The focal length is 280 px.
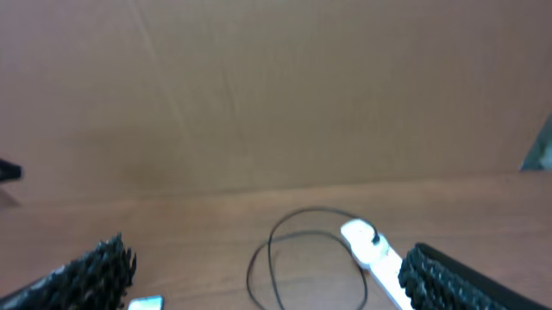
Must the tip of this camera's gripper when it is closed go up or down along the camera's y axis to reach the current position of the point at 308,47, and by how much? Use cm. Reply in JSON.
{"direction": "up", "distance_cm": 24.1}

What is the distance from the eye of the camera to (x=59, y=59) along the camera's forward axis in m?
0.601

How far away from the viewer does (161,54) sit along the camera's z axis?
57.6 centimetres

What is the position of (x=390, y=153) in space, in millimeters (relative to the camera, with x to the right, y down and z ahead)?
(287, 0, 688)

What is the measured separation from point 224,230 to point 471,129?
629mm

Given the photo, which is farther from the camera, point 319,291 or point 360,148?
point 360,148

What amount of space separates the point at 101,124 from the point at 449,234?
33.46 inches

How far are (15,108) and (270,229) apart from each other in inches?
27.41

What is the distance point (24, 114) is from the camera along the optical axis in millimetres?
696

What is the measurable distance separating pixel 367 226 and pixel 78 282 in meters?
0.617

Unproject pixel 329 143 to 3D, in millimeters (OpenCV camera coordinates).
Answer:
(136, -25, 681)

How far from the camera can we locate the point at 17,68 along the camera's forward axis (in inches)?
24.46

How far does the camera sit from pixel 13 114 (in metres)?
0.699

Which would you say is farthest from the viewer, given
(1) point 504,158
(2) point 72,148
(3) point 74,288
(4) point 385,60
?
(2) point 72,148

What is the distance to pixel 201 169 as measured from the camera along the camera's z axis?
30.00 inches

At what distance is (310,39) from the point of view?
534 mm

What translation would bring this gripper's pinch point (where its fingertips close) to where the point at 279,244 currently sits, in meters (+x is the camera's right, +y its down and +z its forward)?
(0.014, 0.176, 0.551)

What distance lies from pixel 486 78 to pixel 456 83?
0.178 feet

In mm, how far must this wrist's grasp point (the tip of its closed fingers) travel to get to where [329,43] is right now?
517

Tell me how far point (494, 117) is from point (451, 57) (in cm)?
19.3

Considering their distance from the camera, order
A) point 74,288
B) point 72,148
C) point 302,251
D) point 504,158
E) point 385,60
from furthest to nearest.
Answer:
1. point 72,148
2. point 504,158
3. point 302,251
4. point 385,60
5. point 74,288

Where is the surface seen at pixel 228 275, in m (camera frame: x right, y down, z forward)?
(-0.099, 0.267, 0.608)

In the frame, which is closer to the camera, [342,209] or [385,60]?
[385,60]

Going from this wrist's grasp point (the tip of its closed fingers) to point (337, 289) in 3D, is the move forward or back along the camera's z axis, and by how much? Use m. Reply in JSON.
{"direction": "forward", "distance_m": 0.451}

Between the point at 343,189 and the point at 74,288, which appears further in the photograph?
the point at 343,189

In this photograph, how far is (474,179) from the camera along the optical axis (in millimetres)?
690

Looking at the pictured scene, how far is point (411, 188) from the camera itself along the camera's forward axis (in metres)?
0.705
